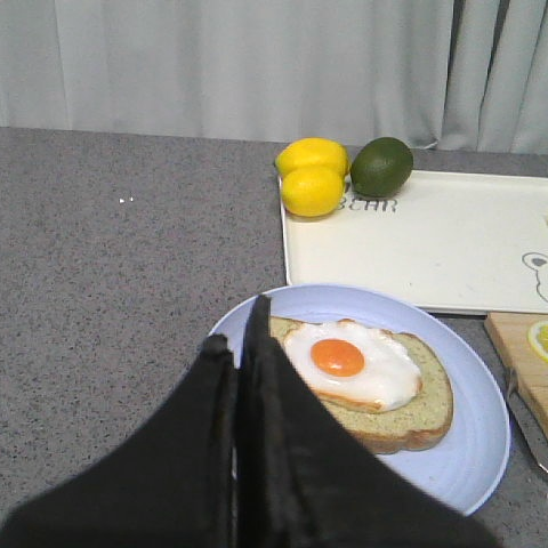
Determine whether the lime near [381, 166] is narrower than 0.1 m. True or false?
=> True
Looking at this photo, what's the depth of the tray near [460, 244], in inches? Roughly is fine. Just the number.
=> 24
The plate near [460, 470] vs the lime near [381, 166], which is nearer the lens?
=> plate
